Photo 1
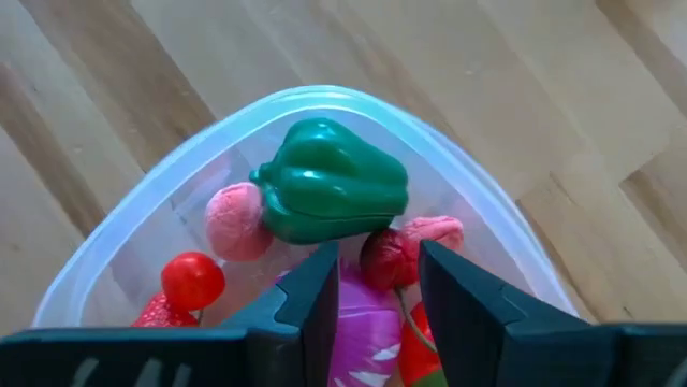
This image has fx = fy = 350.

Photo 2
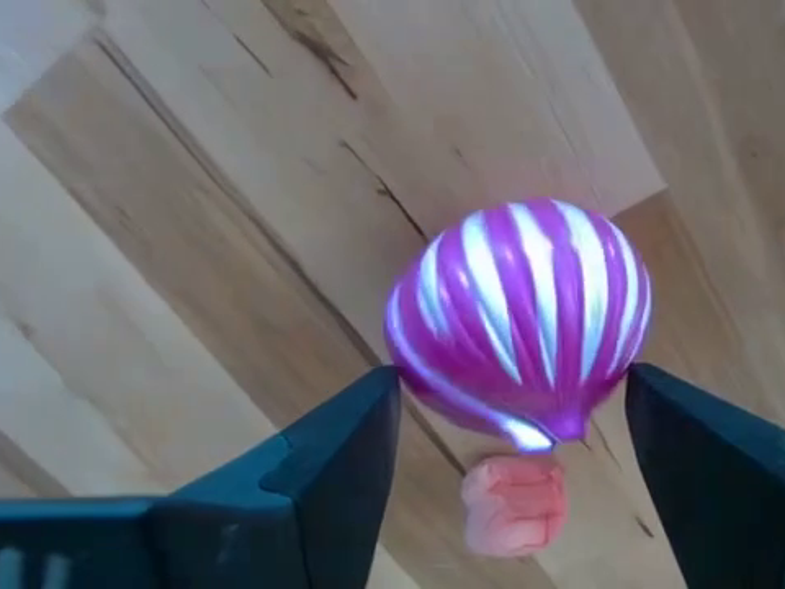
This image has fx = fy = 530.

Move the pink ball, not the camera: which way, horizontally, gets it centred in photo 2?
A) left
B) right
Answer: A
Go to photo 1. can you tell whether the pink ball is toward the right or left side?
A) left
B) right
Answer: A
